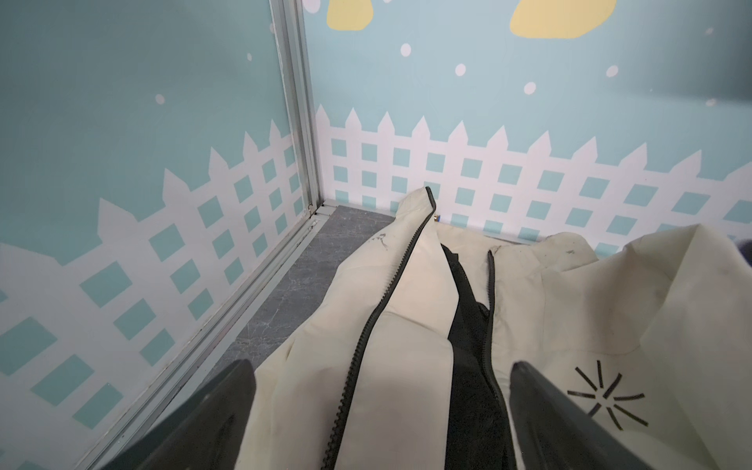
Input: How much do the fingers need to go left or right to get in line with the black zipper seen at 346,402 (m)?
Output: About 0.020 m left, I think.
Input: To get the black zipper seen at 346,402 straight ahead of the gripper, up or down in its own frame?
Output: It's down.
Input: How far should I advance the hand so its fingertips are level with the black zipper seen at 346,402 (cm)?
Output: 3.3 cm along the approach axis.
